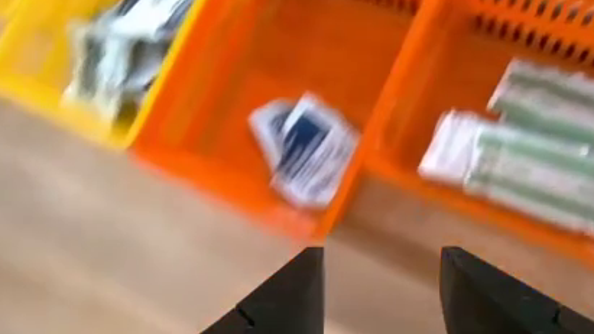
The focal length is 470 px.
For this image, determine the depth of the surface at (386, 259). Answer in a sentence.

I'd say 24.8 cm.

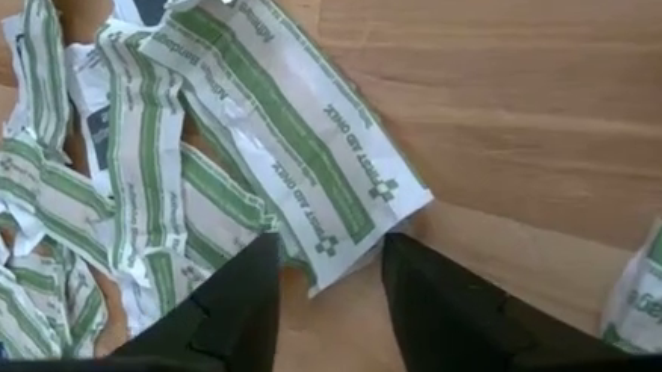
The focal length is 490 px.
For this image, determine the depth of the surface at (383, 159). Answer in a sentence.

I'd say 10.9 cm.

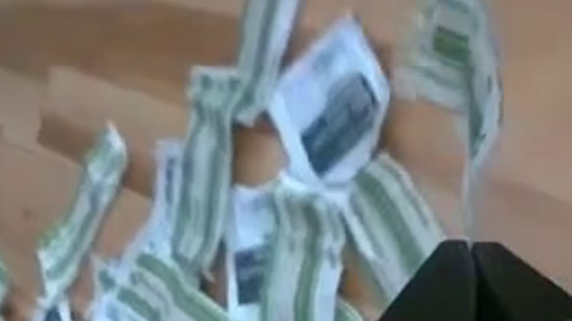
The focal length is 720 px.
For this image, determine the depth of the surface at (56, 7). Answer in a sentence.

I'd say 41.9 cm.

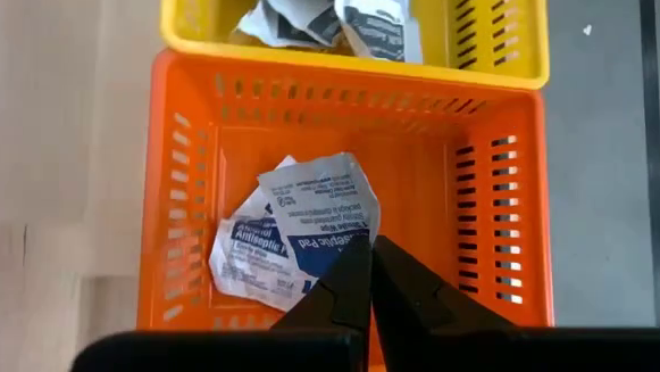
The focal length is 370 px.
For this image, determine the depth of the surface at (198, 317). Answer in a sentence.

I'd say 15.7 cm.

